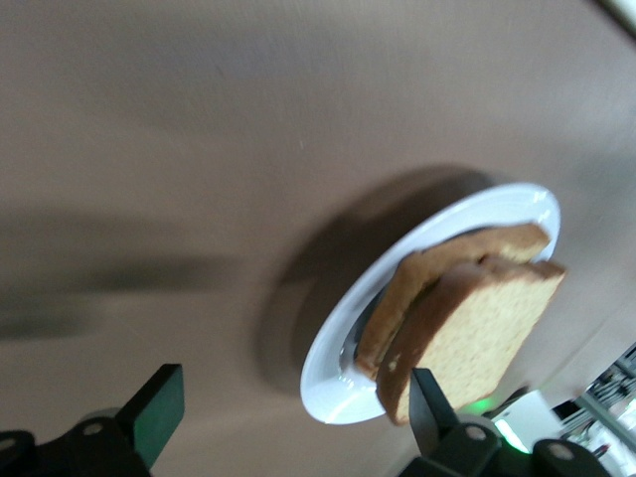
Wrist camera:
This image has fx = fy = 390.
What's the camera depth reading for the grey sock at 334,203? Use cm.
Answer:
I don't see a grey sock.
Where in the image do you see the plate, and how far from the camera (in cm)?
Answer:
338,369, 25.5 cm
